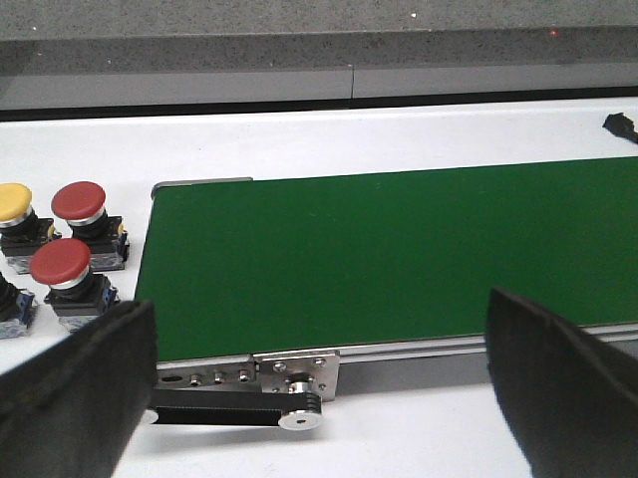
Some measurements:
the spot at (x=191, y=215) vs the spot at (x=425, y=341) farther = spot at (x=191, y=215)
the spot at (x=534, y=281) z-depth (centimeters) = 32.4
closest to lens, the spot at (x=580, y=243) or the spot at (x=96, y=52) = spot at (x=580, y=243)
